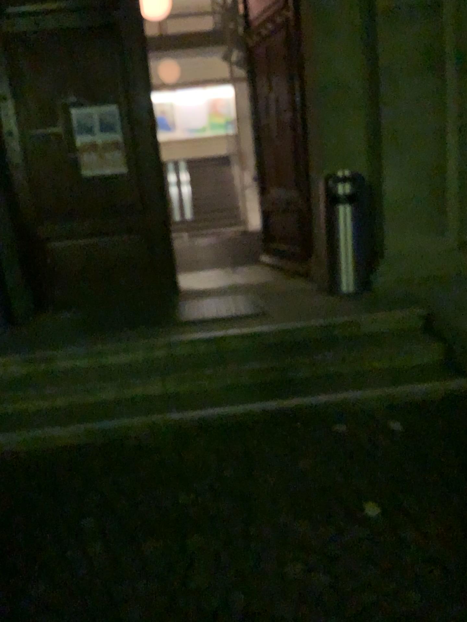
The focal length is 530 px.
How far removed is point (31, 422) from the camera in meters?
3.44

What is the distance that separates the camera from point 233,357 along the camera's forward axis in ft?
12.7

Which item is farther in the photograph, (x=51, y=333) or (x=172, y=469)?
(x=51, y=333)

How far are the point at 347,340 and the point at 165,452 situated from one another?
1.62m

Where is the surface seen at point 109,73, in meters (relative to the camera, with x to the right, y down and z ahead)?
(-1.14, -2.15, 4.90)

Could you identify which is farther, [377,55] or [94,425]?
[377,55]

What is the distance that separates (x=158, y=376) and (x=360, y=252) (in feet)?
6.91

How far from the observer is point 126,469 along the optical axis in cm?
297

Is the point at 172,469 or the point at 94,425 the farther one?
the point at 94,425

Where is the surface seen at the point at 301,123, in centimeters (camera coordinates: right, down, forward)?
(65, -169, 494)

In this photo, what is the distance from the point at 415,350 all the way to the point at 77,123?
363 centimetres

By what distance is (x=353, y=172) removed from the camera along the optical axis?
4.79 m

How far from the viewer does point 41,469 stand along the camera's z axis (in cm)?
302

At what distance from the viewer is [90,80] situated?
4.91 metres

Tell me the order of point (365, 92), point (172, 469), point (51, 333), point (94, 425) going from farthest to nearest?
point (365, 92) → point (51, 333) → point (94, 425) → point (172, 469)

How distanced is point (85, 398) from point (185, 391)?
682mm

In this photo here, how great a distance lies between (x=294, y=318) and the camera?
4.26 meters

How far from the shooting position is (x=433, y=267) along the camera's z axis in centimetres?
458

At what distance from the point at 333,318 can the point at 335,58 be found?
2.30 metres

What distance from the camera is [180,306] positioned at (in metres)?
4.75

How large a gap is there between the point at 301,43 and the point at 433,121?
1335 millimetres

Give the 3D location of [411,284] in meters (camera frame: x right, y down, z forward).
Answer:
(1.54, -0.17, 4.56)

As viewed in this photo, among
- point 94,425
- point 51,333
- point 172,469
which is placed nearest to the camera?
point 172,469
